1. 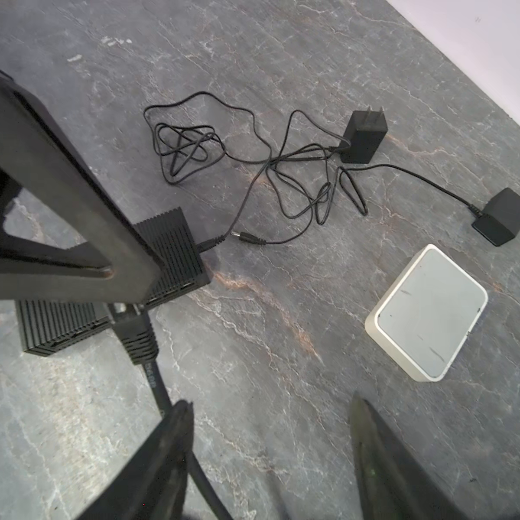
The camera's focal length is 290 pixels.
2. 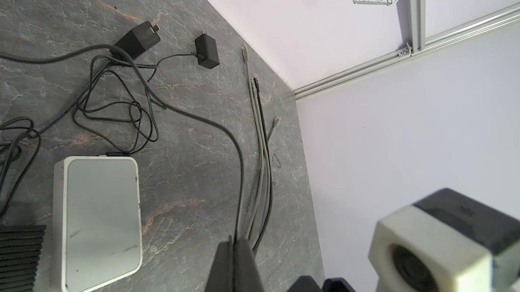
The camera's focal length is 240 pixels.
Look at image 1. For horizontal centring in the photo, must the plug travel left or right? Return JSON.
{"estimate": "left"}
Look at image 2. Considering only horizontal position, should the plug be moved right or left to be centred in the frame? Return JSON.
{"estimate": "right"}
